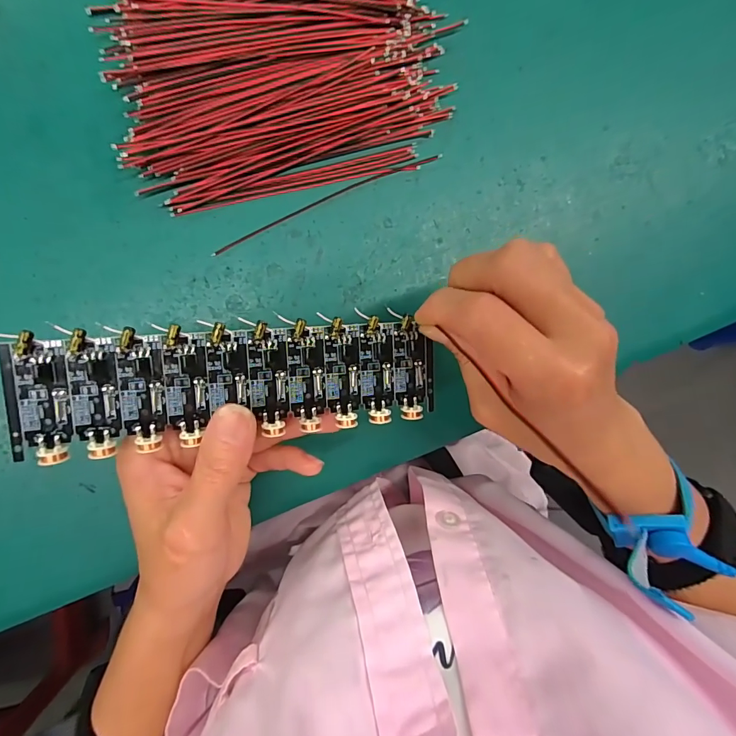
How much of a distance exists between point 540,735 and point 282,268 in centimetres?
22.2

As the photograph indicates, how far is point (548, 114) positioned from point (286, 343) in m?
0.206

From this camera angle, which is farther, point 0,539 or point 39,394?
point 0,539

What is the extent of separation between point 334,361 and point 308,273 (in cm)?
6.9

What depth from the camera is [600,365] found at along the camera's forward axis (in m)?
0.152

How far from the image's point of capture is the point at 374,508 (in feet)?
0.737

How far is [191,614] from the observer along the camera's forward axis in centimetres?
17.1

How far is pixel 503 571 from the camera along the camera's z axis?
0.632 ft

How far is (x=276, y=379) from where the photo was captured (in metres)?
0.167

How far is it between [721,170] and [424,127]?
0.624 ft

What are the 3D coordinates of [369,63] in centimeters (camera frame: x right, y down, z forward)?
(-0.1, -15.3, 20.6)

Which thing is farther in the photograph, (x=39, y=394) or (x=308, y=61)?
(x=308, y=61)

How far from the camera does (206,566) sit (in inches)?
6.10

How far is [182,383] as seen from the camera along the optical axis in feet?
0.508

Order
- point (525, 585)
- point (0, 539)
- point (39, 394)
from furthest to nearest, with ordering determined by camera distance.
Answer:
point (0, 539) → point (525, 585) → point (39, 394)

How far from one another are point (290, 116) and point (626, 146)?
196 millimetres

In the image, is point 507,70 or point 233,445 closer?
point 233,445

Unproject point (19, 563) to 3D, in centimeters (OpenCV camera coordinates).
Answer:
(-18.7, 10.3, 21.0)

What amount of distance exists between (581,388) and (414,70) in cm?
18.2

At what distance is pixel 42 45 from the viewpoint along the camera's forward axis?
0.607 ft

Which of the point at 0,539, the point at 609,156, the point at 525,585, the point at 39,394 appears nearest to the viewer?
the point at 39,394

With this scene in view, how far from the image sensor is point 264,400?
0.167 meters

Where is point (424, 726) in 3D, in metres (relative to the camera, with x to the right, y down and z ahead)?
(0.020, 0.133, 0.160)
